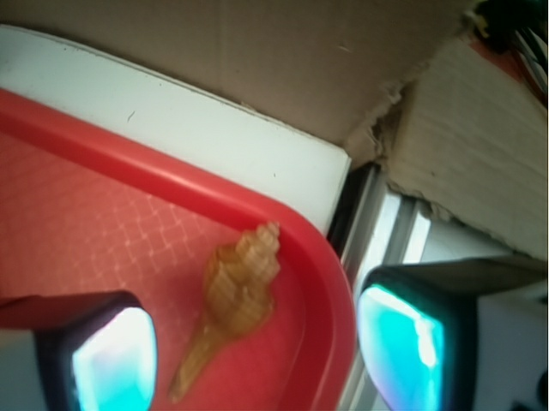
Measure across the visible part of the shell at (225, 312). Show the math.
Actual span ≈ 2.4 cm
Opposite edges: (205, 306), (262, 323)
Span in pixels = √((262 - 205)² + (323 - 306)²) = 59 px
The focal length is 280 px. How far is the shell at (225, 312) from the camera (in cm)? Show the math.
Distance from the camera = focal length × actual span / span in pixels = 280 × 2.4 / 59 = 11.4 cm
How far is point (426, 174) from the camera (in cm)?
12.6
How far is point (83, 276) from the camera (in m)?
0.121
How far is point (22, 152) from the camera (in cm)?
12.3
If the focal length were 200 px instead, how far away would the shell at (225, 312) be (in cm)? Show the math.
Distance from the camera = focal length × actual span / span in pixels = 200 × 2.4 / 59 = 8.1 cm
